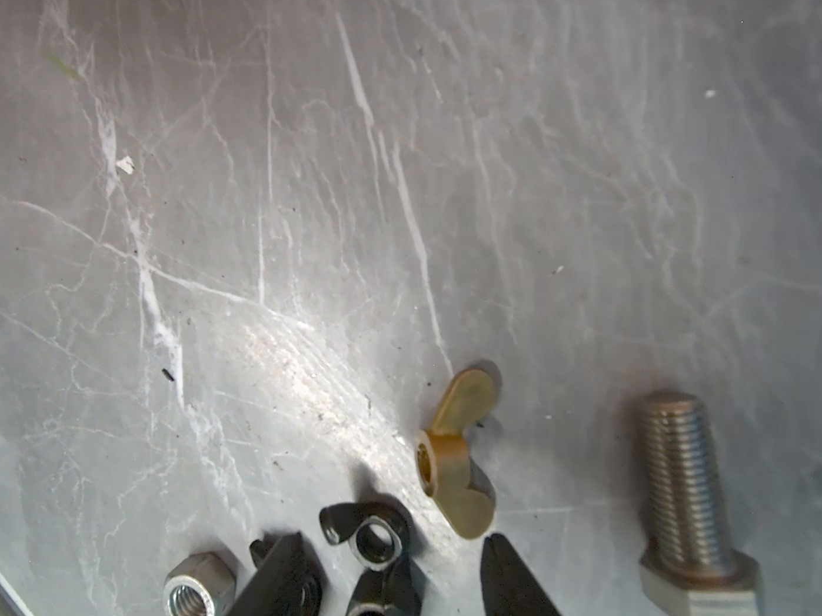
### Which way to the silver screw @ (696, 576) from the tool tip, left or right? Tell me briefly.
My answer: right.

